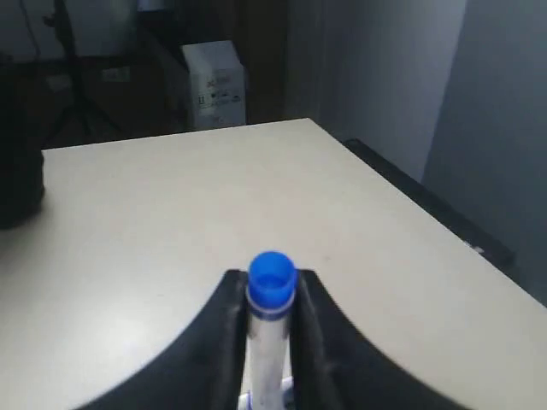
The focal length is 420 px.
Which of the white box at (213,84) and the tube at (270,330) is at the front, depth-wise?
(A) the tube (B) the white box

(A)

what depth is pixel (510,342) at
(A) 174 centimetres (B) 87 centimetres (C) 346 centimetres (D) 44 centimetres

(D)

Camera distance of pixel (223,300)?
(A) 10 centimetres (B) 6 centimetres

(A)

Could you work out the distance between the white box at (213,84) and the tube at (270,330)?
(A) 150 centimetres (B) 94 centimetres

(A)

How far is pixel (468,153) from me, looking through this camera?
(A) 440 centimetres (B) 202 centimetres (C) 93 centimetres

(C)

